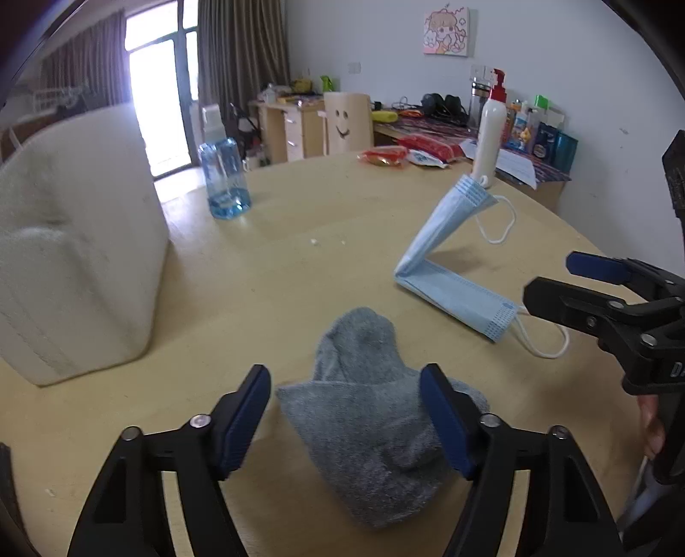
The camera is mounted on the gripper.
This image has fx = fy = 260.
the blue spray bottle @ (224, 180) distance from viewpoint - 239 millimeters.
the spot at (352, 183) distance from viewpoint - 325 millimeters.
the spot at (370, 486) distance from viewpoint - 90 millimeters.
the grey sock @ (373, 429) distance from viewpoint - 113 millimeters.
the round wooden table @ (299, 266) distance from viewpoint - 207 millimeters.
